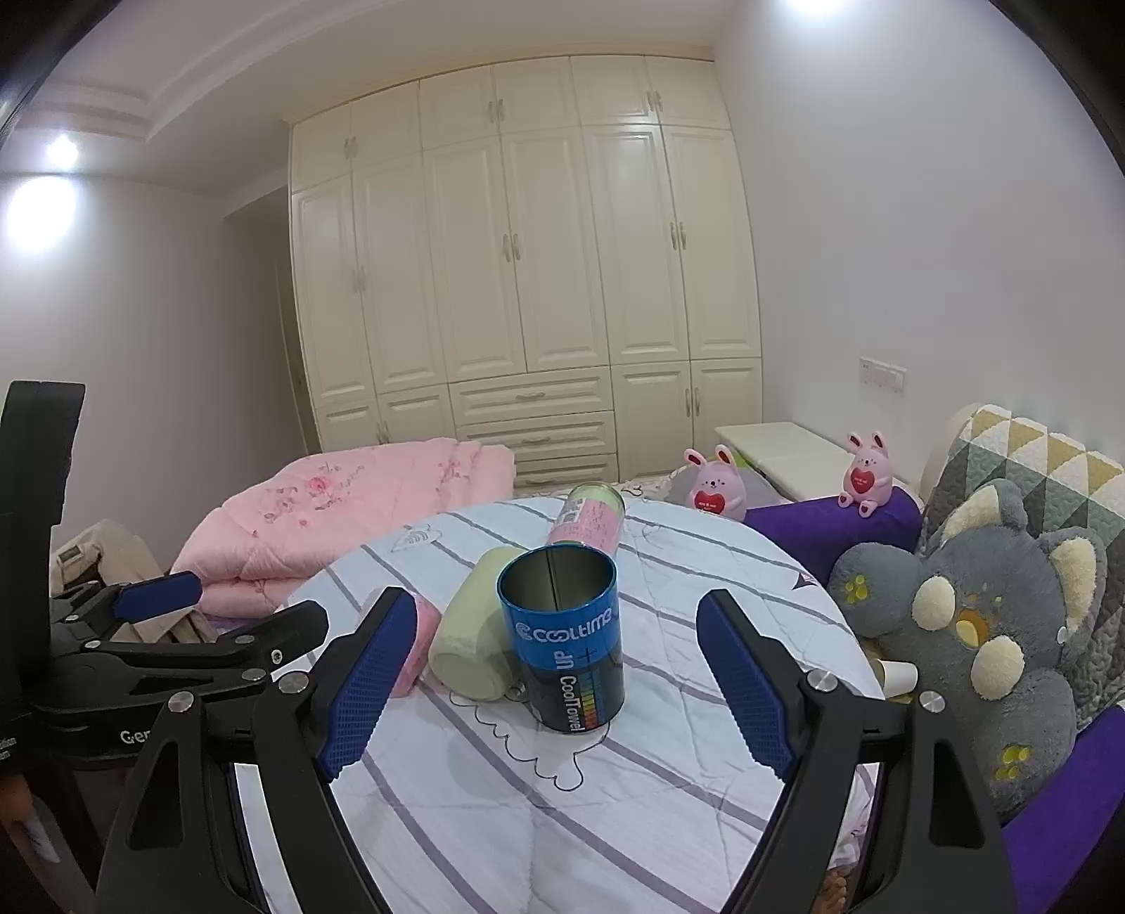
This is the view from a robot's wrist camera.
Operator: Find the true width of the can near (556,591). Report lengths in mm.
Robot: 60 mm
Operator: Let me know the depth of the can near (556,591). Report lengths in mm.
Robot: 266 mm
